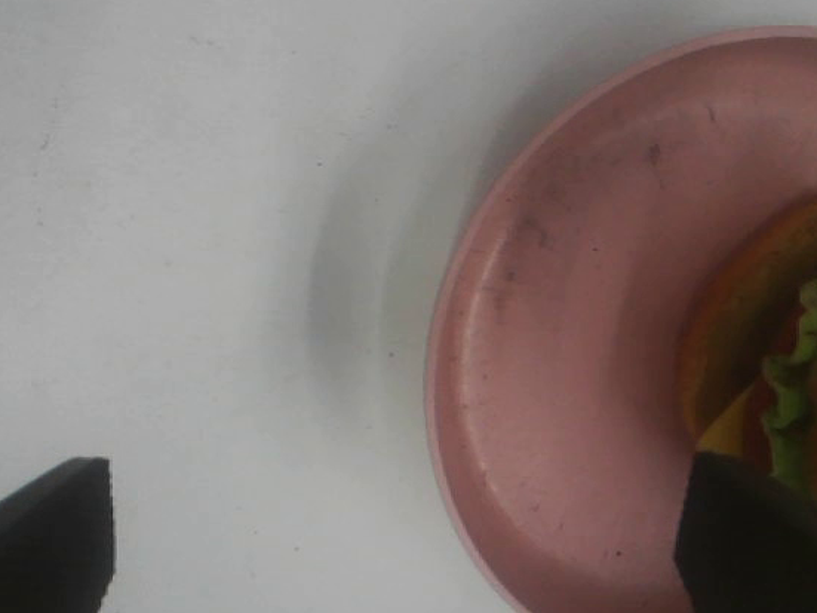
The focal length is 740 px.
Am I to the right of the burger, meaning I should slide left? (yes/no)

no

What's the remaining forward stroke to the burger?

68 millimeters

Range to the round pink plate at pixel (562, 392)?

252 millimeters

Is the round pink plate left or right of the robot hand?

right

